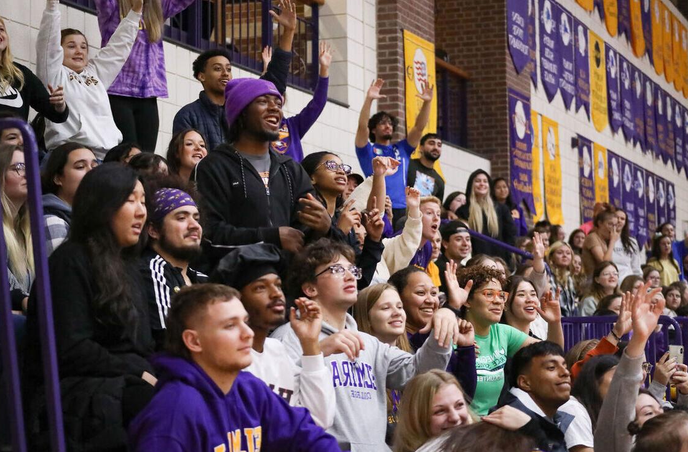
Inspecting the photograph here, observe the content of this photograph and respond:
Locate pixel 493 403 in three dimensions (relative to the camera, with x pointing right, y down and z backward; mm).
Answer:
(776, 921, -5747)

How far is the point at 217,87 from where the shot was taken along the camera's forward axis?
7054 mm

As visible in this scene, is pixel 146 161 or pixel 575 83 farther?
pixel 575 83

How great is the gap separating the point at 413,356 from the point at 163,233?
3.94 ft

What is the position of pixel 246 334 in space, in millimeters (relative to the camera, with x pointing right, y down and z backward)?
(-295, 326, -3337)

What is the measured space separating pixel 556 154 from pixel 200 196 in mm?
13442

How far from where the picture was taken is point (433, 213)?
763 cm

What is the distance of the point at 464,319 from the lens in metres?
6.13

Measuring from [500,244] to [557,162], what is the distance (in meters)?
7.93

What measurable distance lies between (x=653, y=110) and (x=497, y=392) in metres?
19.4

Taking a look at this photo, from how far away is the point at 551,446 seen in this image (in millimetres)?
4095

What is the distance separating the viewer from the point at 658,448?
4576 millimetres

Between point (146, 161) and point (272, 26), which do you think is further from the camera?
point (272, 26)

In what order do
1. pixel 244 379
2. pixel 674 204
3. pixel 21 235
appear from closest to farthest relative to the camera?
pixel 244 379, pixel 21 235, pixel 674 204

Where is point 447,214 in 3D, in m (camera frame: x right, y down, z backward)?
(0.98, -0.11, -10.45)

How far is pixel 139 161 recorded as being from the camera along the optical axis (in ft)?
17.2

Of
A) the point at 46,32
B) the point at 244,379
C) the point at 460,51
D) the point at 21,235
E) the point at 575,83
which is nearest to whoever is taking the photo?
the point at 244,379

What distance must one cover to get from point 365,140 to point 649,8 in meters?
15.9

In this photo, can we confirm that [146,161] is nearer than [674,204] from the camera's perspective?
Yes

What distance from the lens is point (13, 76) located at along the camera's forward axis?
655cm

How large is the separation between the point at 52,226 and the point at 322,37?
24.8 ft

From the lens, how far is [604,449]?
5.20 m

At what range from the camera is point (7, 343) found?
2.84m
